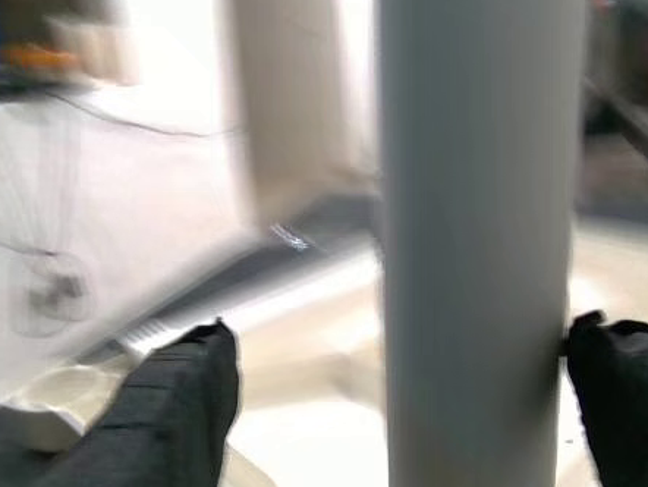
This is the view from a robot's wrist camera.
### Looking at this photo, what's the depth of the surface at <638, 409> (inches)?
Around 2.9 in

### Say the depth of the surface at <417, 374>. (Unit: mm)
Around 93 mm

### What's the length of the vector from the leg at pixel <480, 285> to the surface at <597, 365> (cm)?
Around 2.1 cm

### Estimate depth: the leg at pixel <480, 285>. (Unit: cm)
Around 8.7 cm

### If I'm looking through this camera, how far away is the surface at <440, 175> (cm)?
Around 8.6 cm

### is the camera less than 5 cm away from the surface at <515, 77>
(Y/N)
N

